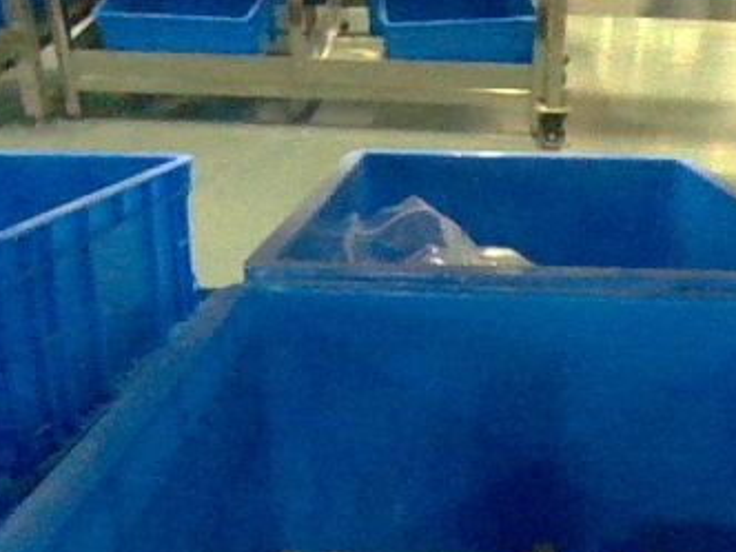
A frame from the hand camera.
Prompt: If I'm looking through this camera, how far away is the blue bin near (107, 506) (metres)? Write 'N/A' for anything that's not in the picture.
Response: 0.271

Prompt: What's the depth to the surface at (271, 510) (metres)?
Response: 0.477

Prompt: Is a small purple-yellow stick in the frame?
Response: no

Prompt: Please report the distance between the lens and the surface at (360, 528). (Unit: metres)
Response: 0.484

